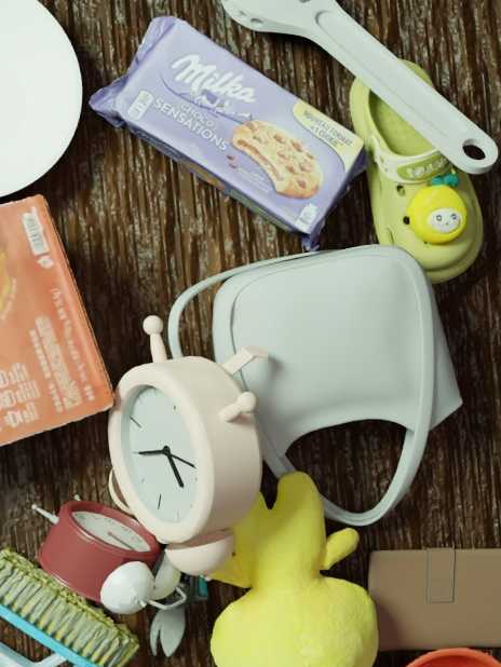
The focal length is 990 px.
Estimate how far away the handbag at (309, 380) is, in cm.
79.6
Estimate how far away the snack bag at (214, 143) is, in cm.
78.5
